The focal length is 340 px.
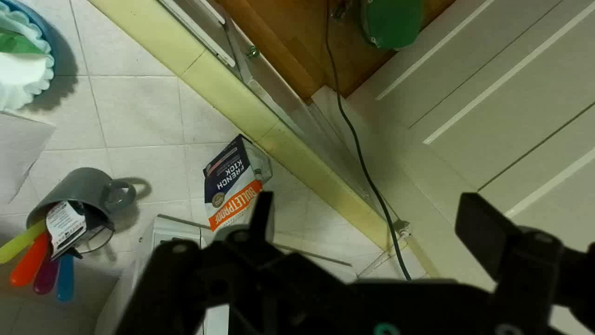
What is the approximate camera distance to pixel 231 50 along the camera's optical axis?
1.769ft

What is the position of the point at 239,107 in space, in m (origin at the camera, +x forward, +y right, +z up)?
(0.510, -0.089, 0.091)

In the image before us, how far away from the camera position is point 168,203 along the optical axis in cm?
56.6

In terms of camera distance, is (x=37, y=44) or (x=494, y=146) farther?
(x=494, y=146)

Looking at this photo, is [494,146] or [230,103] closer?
[230,103]

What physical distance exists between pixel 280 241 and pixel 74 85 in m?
0.45

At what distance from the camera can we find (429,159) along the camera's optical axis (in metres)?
1.02

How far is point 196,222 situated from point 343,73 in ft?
4.04

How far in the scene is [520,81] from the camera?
0.95 m

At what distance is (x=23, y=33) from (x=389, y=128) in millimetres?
1083

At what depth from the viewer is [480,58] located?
1117 mm

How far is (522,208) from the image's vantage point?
0.78 m

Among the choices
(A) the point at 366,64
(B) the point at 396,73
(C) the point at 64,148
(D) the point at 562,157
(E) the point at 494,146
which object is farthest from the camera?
(A) the point at 366,64

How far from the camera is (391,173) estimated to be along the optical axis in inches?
43.00

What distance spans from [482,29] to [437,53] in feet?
0.54

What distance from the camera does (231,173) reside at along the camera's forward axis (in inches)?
19.02

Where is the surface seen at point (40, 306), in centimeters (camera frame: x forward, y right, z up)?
(60.1, -45.5, -24.3)

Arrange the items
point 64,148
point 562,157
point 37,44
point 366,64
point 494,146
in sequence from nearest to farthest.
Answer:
point 37,44 → point 64,148 → point 562,157 → point 494,146 → point 366,64

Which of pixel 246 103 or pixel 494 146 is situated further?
pixel 494 146

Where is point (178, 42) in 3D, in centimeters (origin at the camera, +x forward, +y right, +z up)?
(43.2, -15.3, 15.9)

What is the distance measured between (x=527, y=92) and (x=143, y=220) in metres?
0.98

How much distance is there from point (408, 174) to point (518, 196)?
1.003 ft

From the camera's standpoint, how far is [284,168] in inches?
23.56
